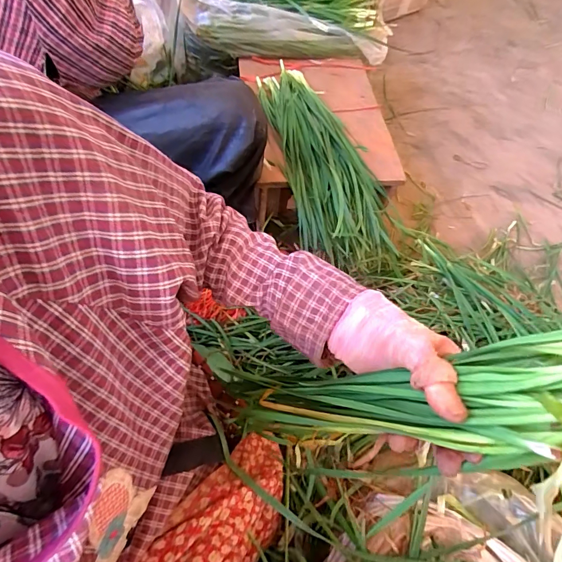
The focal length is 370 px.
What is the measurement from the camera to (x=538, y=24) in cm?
158.6

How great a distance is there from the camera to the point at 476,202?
3.691ft

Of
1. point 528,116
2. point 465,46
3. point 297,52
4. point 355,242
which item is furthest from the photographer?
point 465,46

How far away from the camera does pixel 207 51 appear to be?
3.036 ft

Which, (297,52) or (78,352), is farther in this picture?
(297,52)

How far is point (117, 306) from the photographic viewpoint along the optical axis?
0.251m

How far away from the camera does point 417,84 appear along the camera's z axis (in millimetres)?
1384

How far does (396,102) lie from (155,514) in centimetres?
138.5

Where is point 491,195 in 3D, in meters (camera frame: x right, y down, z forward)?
(0.654, -0.267, 1.153)

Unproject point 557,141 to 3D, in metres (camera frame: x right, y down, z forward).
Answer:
(0.949, -0.480, 1.273)

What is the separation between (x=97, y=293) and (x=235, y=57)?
890 mm

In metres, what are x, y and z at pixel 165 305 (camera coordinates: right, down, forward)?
(-0.079, 0.017, 0.254)

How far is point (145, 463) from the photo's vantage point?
1.030ft

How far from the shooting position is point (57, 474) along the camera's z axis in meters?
0.242

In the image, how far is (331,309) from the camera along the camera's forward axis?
328mm

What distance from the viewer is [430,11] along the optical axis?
1.508 m

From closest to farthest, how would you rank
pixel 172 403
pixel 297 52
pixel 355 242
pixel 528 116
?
pixel 172 403 < pixel 355 242 < pixel 297 52 < pixel 528 116

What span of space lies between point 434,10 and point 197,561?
193.0 cm

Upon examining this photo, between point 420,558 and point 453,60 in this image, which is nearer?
point 420,558

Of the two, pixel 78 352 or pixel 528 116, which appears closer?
pixel 78 352

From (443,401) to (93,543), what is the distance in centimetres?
25.9

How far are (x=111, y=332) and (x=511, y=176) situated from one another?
133.2 centimetres

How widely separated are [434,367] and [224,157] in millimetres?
447
